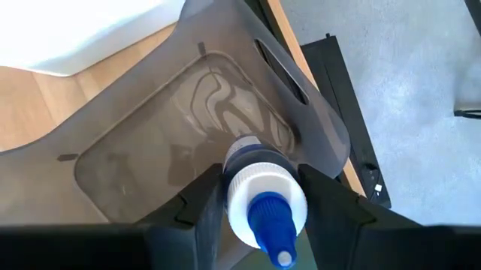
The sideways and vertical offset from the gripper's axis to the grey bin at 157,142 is 8.5 centimeters to the left and 2.9 centimeters down.
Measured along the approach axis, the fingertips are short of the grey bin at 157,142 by 10.7 centimeters.
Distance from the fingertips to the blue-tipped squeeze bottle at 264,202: 2.9 centimeters.
